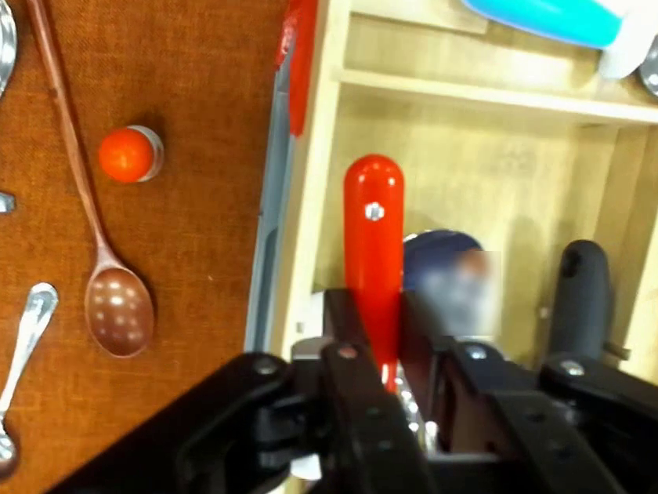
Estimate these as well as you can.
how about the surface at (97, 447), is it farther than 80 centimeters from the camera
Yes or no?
No
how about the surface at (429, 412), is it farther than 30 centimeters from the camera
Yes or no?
No
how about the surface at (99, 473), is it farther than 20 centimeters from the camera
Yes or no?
No
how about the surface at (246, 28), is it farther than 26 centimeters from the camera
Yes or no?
Yes
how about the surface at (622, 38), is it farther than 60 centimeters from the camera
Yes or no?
No
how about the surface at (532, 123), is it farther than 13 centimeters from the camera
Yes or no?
Yes
